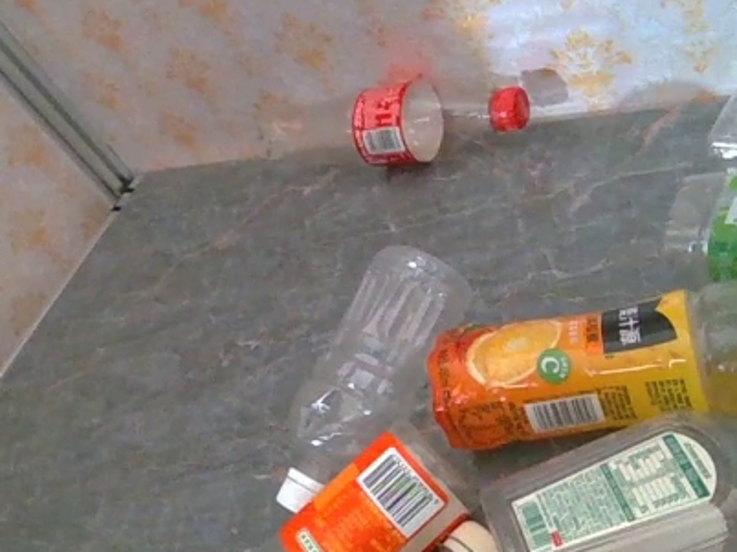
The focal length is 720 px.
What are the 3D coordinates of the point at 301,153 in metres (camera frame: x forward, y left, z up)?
(0.650, 0.061, 0.110)

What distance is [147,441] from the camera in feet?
1.688

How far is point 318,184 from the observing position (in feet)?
2.087

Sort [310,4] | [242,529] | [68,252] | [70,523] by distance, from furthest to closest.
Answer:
[68,252] → [310,4] → [70,523] → [242,529]

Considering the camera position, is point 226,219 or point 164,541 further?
point 226,219

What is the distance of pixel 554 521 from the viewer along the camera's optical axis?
289mm

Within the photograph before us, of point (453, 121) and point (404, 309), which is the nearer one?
point (404, 309)

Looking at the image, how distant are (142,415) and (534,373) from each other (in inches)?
12.81

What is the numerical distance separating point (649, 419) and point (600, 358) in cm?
3.5

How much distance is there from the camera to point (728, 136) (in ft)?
1.262

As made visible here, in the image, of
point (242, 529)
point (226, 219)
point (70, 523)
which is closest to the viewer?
point (242, 529)

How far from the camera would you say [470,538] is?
327 millimetres

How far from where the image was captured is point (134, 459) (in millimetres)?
507

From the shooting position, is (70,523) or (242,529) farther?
(70,523)

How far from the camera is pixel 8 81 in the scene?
2.478ft

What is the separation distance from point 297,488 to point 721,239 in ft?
0.807

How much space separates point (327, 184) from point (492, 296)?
22.2 cm

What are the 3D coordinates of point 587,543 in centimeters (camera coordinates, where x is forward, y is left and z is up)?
(27.9, -8.5, -10.4)

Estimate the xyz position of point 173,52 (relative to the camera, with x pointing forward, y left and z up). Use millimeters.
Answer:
(665, 181, 207)

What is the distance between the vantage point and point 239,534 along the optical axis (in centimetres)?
42.3

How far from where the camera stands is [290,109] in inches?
26.08

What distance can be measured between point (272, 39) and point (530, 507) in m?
0.451

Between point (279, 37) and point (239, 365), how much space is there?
0.276m
